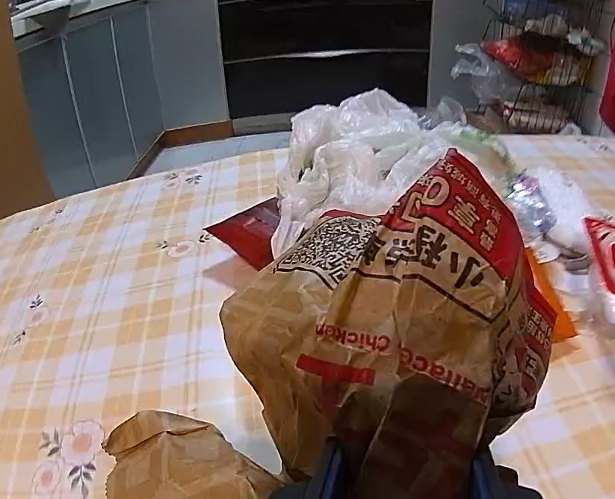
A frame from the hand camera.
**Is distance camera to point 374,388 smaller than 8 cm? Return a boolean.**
false

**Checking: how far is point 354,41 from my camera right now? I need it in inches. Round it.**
Close to 73 in.

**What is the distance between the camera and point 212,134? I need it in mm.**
I'd say 2101 mm.

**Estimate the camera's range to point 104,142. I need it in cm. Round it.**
About 149 cm.

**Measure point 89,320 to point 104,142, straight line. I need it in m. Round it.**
My estimate is 1.31 m.

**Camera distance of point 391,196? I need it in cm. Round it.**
Roughly 31 cm.

